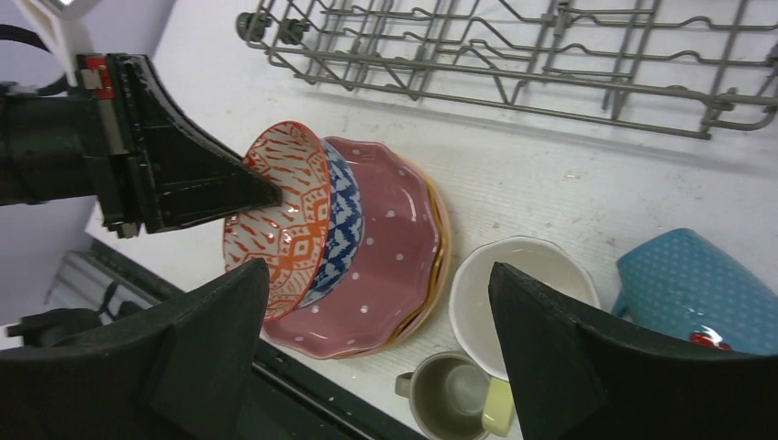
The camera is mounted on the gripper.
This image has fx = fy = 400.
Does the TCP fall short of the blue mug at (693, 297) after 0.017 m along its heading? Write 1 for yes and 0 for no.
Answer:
1
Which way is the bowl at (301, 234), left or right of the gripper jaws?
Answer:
left
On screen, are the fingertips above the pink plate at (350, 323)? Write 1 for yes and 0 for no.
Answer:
1
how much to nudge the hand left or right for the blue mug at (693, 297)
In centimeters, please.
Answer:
right: 17.9
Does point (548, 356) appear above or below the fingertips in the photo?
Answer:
below
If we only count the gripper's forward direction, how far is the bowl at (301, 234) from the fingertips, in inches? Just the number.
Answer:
3.6
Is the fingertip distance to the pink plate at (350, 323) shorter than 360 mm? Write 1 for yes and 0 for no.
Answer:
1
